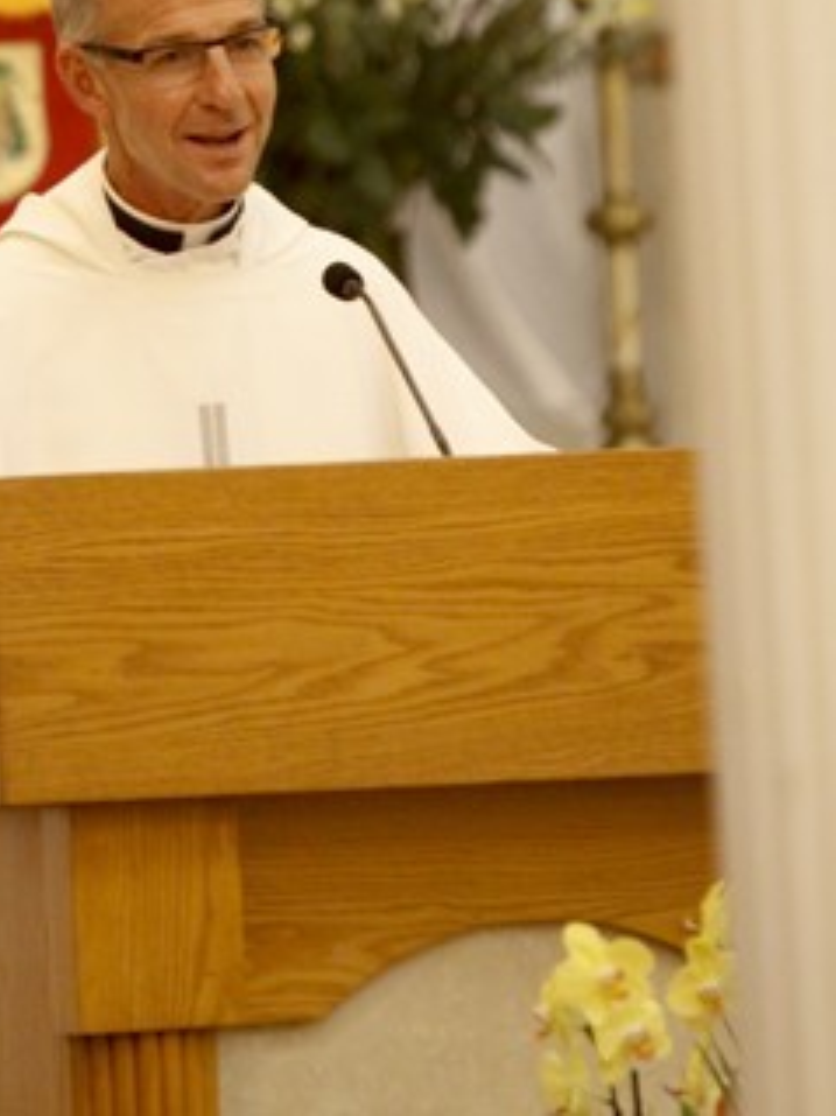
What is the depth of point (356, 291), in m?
9.278
